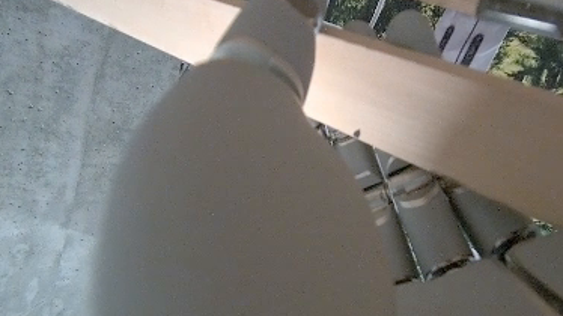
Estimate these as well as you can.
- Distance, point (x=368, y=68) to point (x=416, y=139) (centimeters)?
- 2.5 centimetres
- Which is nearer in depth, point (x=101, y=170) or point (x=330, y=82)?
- point (x=330, y=82)
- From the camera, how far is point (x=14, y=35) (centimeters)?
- 82.8 centimetres
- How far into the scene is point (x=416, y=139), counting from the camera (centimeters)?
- 10.1 centimetres
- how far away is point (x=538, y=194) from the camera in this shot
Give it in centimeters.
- 8.0 centimetres
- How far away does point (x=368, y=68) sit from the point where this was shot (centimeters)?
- 10.5 centimetres
